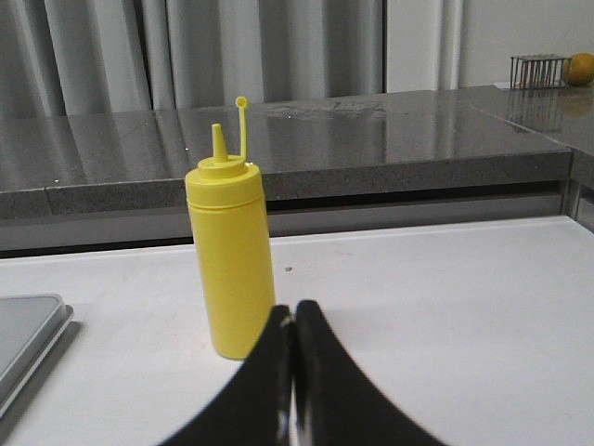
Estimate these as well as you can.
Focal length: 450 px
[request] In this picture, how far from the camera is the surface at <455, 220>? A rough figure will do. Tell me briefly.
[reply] Looking through the camera, the surface at <455, 220> is about 60 centimeters away.
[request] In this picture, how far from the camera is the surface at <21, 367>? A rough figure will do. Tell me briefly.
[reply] Looking through the camera, the surface at <21, 367> is about 37 centimeters away.
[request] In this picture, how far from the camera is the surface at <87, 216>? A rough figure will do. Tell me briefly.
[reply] Looking through the camera, the surface at <87, 216> is about 61 centimeters away.
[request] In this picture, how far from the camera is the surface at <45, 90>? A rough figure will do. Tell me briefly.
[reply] Looking through the camera, the surface at <45, 90> is about 113 centimeters away.
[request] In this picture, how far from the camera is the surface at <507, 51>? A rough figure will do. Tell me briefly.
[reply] Looking through the camera, the surface at <507, 51> is about 106 centimeters away.
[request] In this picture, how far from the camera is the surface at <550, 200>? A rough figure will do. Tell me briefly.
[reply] Looking through the camera, the surface at <550, 200> is about 58 centimeters away.
